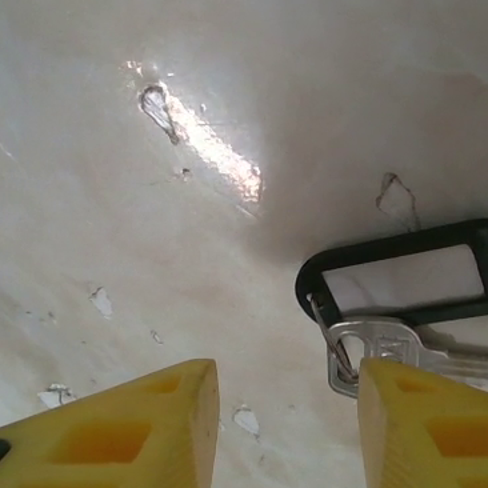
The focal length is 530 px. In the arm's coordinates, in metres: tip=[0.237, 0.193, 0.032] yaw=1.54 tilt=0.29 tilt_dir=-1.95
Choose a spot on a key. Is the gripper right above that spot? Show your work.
Key: at (459, 363)
Going straight down, the gripper lands at: (315, 315)
Error right in the picture ≈ 0.030 m
Error up in the picture ≈ -0.009 m
Picture right, in the arm's axes = (cos(yaw), sin(yaw)) = (cos(1.54), sin(1.54)) = (0.031, 1.000)
Picture up, in the arm's axes = (-sin(yaw), cos(yaw)) = (-1.000, 0.031)
Move = error right * picture right + error up * picture up = 0.030 * (0.031, 1.000) + (-0.009) * (-1.000, 0.031) = (0.010, 0.030) m
New position = tip + move = (0.237, 0.193) + (0.010, 0.030) = (0.247, 0.223) m
Distance to move = sqrt(0.010^2 + 0.030^2) = 0.032 m
Lined up (within 0.02 m)? 0.032 >= 0.02, so no
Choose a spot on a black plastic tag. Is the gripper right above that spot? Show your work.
Black plastic tag: at (426, 271)
Going straight down, the gripper lands at: (315, 315)
Error right in the picture ≈ 0.022 m
Error up in the picture ≈ 0.013 m
Picture right, in the arm's axes = (cos(yaw), sin(yaw)) = (cos(1.54), sin(1.54)) = (0.031, 1.000)
Picture up, in the arm's axes = (-sin(yaw), cos(yaw)) = (-1.000, 0.031)
Move = error right * picture right + error up * picture up = 0.022 * (0.031, 1.000) + 0.013 * (-1.000, 0.031) = (-0.012, 0.022) m
New position = tip + move = (0.237, 0.193) + (-0.012, 0.022) = (0.225, 0.215) m
Distance to move = sqrt((-0.012)^2 + 0.022^2) = 0.025 m
Lined up (within 0.02 m)? 0.025 >= 0.02, so no
